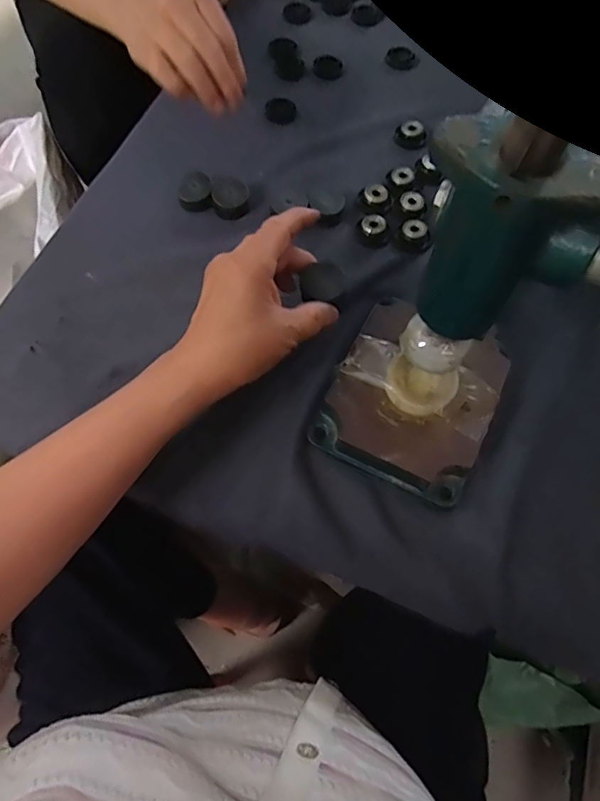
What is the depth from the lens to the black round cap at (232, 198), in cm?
46.3
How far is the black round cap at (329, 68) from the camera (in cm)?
56.6
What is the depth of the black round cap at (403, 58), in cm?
57.4
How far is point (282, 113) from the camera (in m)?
0.53
